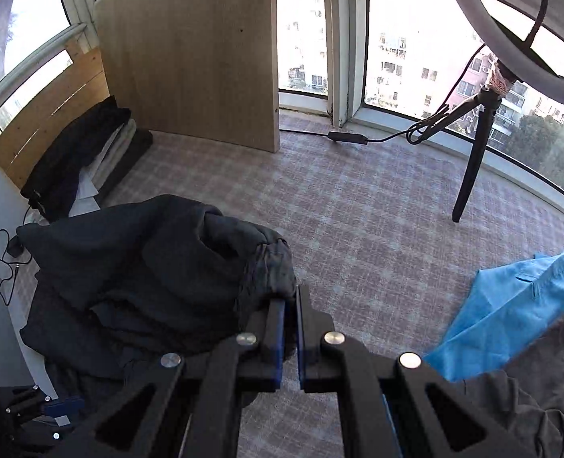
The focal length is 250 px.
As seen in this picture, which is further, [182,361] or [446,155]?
[446,155]

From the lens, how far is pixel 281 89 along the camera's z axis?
46.4 cm

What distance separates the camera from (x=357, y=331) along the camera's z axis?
9.36 inches

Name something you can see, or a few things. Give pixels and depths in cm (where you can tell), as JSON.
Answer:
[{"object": "pants", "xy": [129, 272]}, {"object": "tripod", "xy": [473, 159], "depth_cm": 23.6}, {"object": "wooden board", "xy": [193, 59], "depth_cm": 32.4}]

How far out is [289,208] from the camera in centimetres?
33.3

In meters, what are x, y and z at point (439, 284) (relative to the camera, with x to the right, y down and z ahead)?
(0.188, 0.067, 0.247)

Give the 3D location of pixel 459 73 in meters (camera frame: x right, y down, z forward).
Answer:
(0.284, -0.253, 0.259)

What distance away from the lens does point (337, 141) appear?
39.5 cm

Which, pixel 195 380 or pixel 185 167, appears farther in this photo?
pixel 185 167

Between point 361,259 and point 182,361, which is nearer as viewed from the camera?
point 182,361

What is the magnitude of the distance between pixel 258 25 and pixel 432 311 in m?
0.42

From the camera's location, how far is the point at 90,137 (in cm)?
31.6

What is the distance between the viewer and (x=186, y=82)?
1.201 ft

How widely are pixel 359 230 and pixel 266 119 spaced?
0.22m

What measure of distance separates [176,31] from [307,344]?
473 mm

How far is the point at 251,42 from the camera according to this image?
27.0 cm

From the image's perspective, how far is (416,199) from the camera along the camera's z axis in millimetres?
314

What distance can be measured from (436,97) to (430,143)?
0.289 ft
